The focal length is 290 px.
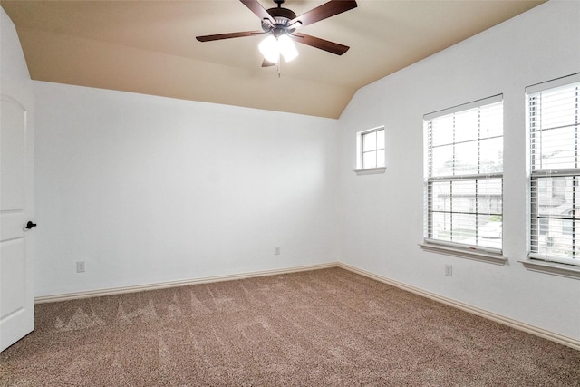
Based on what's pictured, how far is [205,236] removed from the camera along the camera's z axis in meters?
3.98

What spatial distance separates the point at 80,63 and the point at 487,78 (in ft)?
13.5

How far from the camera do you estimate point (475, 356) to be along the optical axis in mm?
2146

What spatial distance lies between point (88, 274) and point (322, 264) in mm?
3178

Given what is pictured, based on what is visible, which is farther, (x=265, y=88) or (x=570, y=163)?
(x=265, y=88)

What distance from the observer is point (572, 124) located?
2.30 meters

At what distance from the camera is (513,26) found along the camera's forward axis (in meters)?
2.60

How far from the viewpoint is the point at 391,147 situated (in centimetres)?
387

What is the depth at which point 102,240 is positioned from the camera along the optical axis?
3465 millimetres

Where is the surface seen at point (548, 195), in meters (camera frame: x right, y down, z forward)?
(2.13, 0.01, 2.43)

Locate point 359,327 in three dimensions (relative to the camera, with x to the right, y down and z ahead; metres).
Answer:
(0.62, 1.19, 2.62)

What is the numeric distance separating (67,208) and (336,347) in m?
3.22

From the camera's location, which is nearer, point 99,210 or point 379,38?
point 379,38

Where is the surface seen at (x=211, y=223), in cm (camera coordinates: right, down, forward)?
(-107, 41, 403)

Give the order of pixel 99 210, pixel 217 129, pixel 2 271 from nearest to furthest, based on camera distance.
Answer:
pixel 2 271, pixel 99 210, pixel 217 129

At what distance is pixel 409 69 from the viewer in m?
3.60

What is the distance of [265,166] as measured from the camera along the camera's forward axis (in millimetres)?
4391

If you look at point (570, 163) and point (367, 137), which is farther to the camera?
point (367, 137)

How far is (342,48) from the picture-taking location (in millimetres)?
2430

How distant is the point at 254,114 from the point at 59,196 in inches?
102

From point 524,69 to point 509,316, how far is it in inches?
85.6

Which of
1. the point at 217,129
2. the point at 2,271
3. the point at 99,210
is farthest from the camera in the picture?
the point at 217,129

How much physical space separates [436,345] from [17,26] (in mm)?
4522
